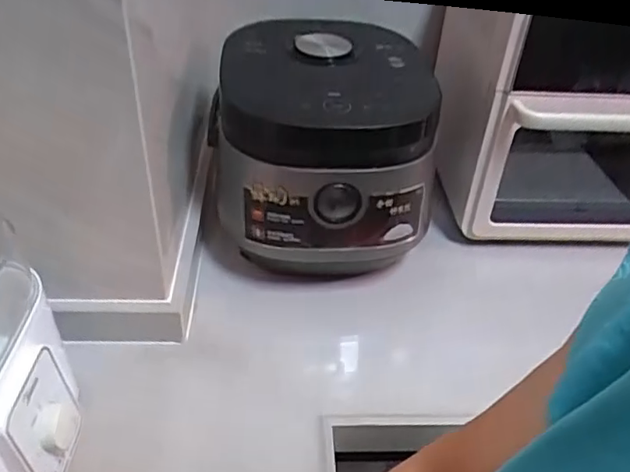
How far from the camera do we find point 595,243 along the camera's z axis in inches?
32.87

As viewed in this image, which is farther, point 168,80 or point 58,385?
point 168,80

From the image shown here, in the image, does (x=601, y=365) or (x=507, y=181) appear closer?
(x=601, y=365)

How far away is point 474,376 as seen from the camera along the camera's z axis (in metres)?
0.85

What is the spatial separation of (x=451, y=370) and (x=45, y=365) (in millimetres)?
569

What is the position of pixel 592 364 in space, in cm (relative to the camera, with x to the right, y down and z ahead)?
(10.8, 5.0, 22.3)

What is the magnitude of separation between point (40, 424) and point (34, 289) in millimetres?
122

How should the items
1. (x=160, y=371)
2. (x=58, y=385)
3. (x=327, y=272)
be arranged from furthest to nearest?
(x=327, y=272) → (x=160, y=371) → (x=58, y=385)

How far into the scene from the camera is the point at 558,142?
734 millimetres

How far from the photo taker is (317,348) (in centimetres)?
77.8

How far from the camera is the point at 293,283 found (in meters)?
0.78

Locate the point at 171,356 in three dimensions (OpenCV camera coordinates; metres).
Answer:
(-0.163, 0.138, 0.656)

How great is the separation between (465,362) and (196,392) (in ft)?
1.35

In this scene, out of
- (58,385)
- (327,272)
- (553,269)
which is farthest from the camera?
(553,269)

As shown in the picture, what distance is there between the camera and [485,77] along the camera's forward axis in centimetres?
68.0

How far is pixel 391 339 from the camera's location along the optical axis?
815mm

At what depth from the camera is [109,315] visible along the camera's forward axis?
639 mm

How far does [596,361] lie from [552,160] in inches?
22.95

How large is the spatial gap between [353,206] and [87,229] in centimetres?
29.3

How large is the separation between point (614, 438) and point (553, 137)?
0.60 m

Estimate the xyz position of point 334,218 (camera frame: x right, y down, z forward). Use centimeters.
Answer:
(2.3, -2.0, 66.1)

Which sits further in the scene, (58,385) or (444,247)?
(444,247)

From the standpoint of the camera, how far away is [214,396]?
2.132ft
